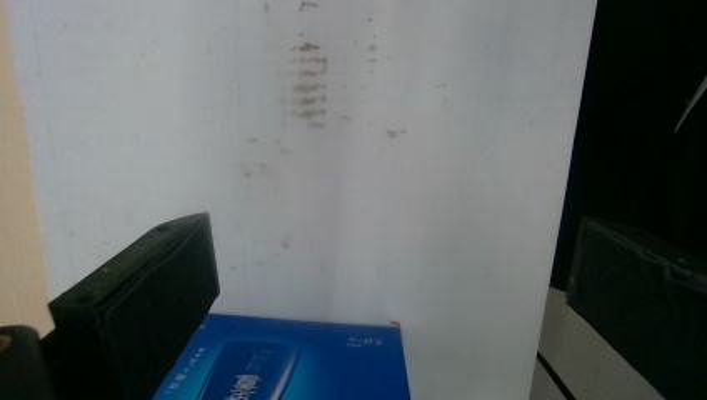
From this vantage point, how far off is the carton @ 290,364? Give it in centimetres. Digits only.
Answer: 29.6
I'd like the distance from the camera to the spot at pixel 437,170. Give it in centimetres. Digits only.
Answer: 33.0
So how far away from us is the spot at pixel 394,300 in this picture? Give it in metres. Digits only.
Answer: 0.358
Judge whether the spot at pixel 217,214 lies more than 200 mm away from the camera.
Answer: yes
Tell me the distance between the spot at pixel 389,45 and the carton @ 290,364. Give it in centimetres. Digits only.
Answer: 28.0
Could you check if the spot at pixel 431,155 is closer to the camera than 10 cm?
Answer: no
